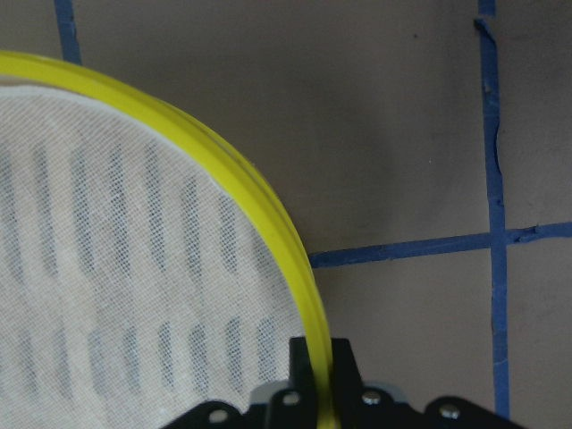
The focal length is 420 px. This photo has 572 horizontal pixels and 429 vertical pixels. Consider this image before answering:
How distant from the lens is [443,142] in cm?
25.0

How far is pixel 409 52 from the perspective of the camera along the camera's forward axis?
0.242 meters

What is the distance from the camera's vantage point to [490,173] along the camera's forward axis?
0.254 m

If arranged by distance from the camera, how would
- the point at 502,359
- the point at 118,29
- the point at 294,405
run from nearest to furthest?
the point at 294,405 < the point at 118,29 < the point at 502,359

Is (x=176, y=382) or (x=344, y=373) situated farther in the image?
(x=176, y=382)

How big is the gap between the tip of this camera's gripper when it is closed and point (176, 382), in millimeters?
61

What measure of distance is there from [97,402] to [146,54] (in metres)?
0.182

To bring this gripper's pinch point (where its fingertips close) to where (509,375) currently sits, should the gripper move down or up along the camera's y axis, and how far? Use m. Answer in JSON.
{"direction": "down", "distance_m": 0.049}

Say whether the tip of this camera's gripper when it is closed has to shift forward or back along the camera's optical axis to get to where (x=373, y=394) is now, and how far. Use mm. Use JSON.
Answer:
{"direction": "back", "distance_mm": 47}

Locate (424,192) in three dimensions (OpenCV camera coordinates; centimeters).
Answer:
(8.3, -1.3, 25.4)

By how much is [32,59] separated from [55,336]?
0.109m

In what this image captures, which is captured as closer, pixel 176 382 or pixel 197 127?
pixel 197 127

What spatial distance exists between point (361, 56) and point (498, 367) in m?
0.218

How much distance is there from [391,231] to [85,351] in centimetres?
17.7

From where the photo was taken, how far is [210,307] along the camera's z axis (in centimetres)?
16.8

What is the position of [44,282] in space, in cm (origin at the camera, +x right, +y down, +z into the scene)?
(-9.8, 2.7, 16.6)

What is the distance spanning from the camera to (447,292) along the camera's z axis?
265 millimetres

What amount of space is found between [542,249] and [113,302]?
0.821ft

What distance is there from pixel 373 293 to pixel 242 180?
16.4cm

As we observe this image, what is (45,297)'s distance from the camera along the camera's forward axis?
0.549ft

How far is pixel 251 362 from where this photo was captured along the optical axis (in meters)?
0.169

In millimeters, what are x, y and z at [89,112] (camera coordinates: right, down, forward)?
(-70, -36, 146)

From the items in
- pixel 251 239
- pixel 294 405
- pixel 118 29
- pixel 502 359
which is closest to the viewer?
pixel 294 405

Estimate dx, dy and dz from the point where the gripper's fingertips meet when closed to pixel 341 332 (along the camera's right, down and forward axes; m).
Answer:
(0.023, 0.018, 0.107)

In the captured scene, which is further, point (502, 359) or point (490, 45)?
point (502, 359)

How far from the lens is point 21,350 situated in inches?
6.72

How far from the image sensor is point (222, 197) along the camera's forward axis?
0.155m
